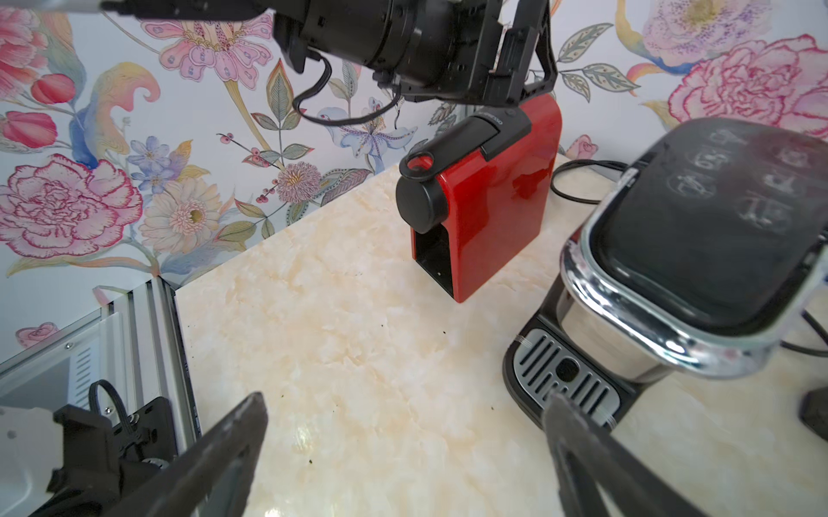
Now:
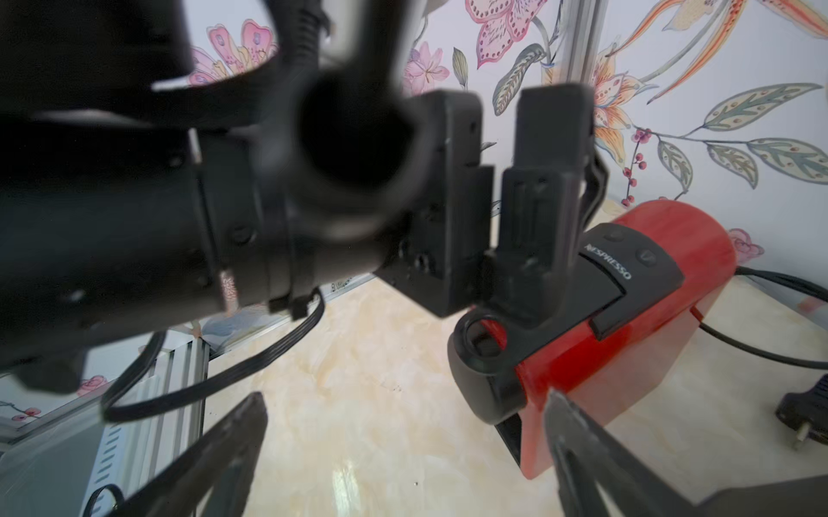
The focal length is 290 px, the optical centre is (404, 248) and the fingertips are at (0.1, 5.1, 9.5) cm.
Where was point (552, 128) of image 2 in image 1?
out of view
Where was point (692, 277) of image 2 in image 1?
[539, 134]
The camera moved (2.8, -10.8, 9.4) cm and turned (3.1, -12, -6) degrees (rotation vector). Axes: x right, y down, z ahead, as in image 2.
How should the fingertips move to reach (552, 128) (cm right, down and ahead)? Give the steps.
Match in image 1: out of view, so can't triangulate
Depth by eye: about 8.2 cm
Right of the camera: about 4.2 cm
Down from the camera: about -3.2 cm
Offset = (right, down, depth) - fingertips = (4.2, -3.2, 8.2) - (0.1, 5.1, 9.5) = (4.1, -8.3, -1.3) cm
Would closing now pinch that exact spot? no
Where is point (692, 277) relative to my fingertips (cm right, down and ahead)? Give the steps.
Match in image 1: (539, 134)
Lens distortion: small, but non-square pixels can throw off triangulation
Depth by eye: about 18.6 cm
Right of the camera = (x - centre x) * depth / focal length = (692 - 404) * 18.6 / 290 = 18.5 cm
Down from the camera = (y - centre y) * depth / focal length = (277 - 248) * 18.6 / 290 = 1.9 cm
Offset = (right, down, depth) - fingertips = (18.5, 1.9, 18.6) - (0.1, 5.1, 9.5) = (18.4, -3.2, 9.1) cm
Would closing now pinch that exact spot? no
